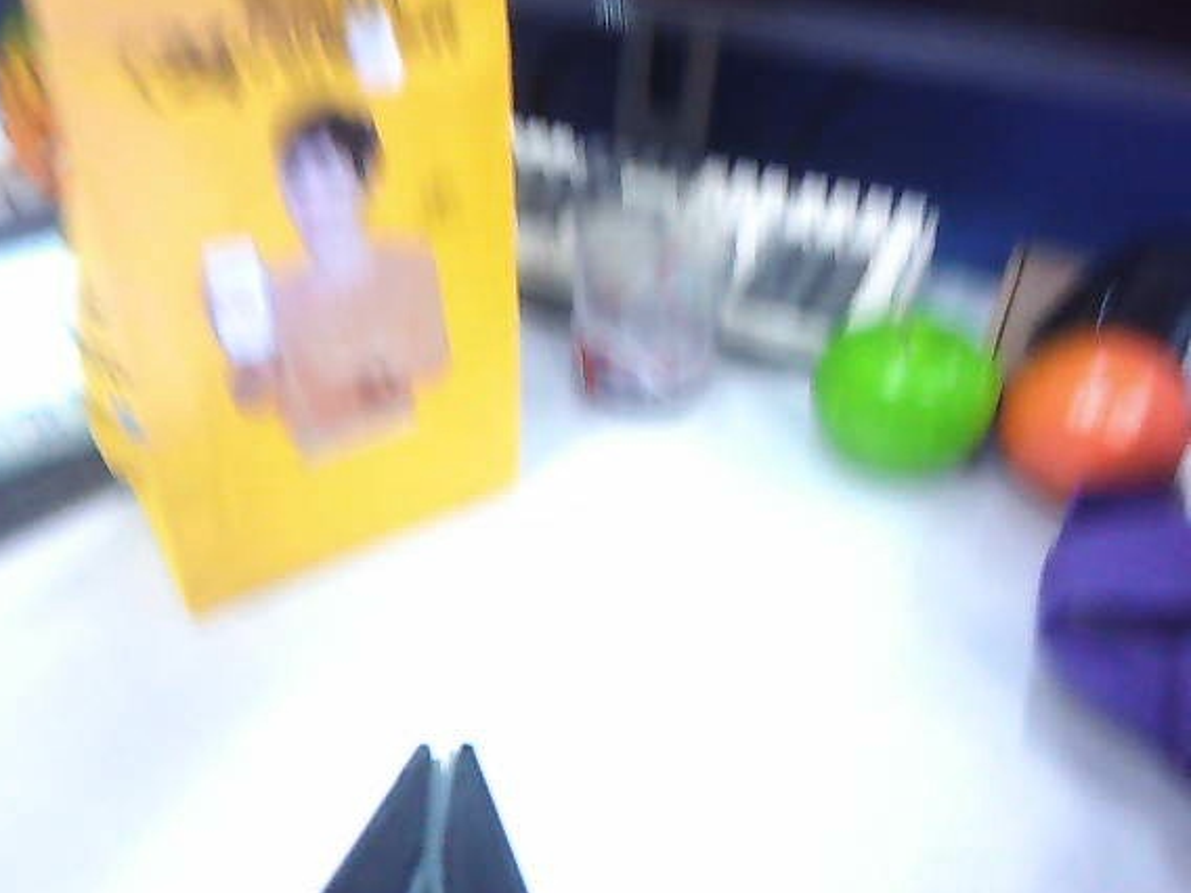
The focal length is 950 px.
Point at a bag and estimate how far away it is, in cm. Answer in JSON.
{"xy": [279, 204], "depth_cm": 30.4}
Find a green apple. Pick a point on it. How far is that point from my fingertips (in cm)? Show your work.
Where the fingertips would meet: at (442, 762), depth ≈ 9.6 cm
Green apple: at (902, 390), depth ≈ 41.7 cm
Ahead = object depth - fingertip depth = 41.7 - 9.6 = 32.1 cm
Right of the fingertips ≈ 17.1 cm
Down from the fingertips ≈ -3.7 cm
Straight-line distance = sqrt(ahead^2 + right^2 + down^2) = sqrt(32.1^2 + 17.1^2 + (-3.7)^2) = 36.6 cm
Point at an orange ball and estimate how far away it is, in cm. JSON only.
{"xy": [1099, 414], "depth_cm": 39.9}
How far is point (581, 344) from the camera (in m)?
0.49
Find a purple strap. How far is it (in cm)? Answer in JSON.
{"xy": [1131, 615], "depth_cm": 32.0}
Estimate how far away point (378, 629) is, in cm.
36.9
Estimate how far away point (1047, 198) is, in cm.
58.2
